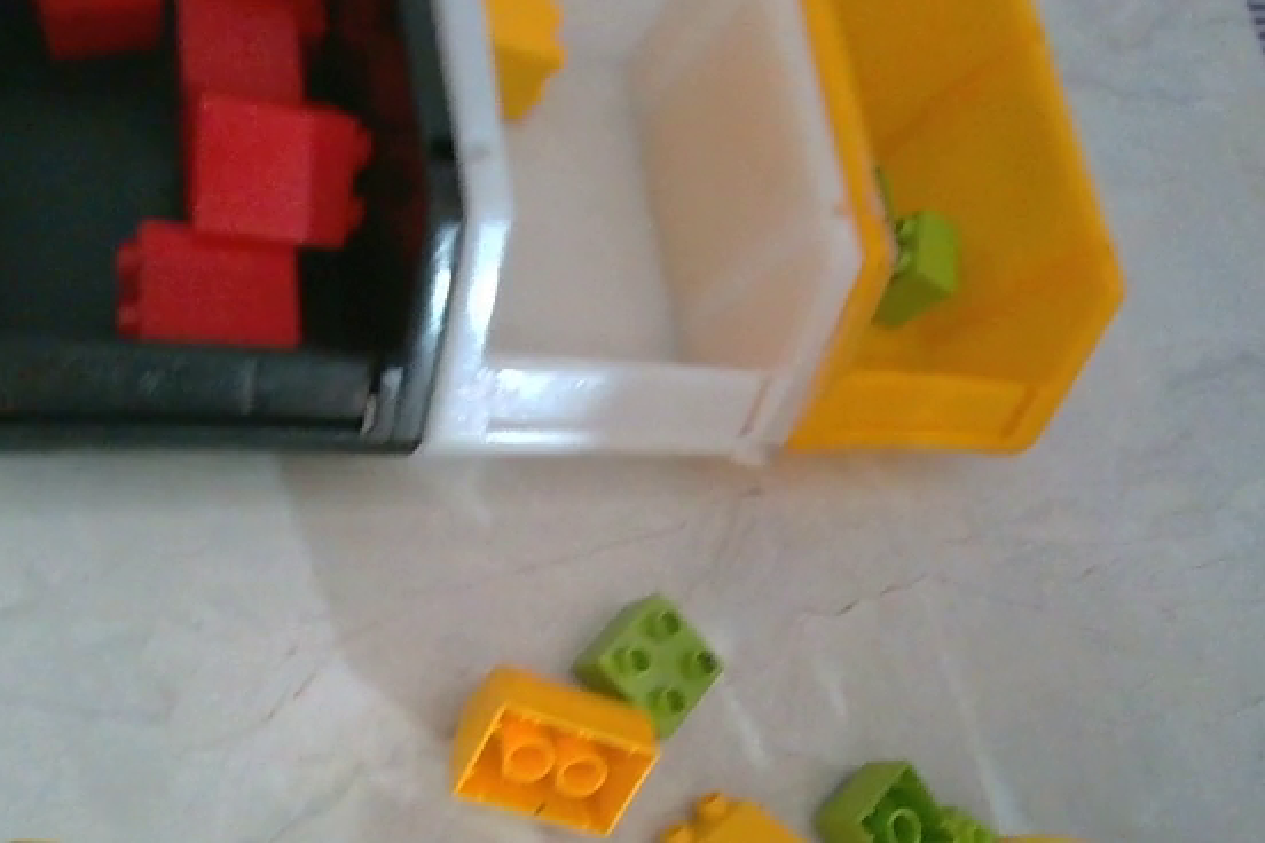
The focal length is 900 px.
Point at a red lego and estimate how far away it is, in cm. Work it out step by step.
Pixel: (193, 287)
Edges: (118, 278), (297, 289)
Apparent size = sqrt((297 - 118)**2 + (289 - 278)**2) = 179 px
Physical size ~ 4.3 cm
Depth = focal length * physical size / apparent size = 900 * 4.3 / 179 = 21.6 cm
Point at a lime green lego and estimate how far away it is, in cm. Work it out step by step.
Pixel: (651, 660)
Edges: (609, 628), (699, 699)
Apparent size = sqrt((699 - 609)**2 + (699 - 628)**2) = 115 px
Physical size ~ 3.5 cm
Depth = focal length * physical size / apparent size = 900 * 3.5 / 115 = 27.4 cm
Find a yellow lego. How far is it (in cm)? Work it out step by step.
Pixel: (555, 752)
Edges: (461, 725), (645, 777)
Apparent size = sqrt((645 - 461)**2 + (777 - 725)**2) = 191 px
Physical size ~ 5.1 cm
Depth = focal length * physical size / apparent size = 900 * 5.1 / 191 = 24.0 cm
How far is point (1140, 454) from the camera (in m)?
0.42
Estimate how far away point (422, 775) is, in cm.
25.0
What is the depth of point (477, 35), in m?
0.22
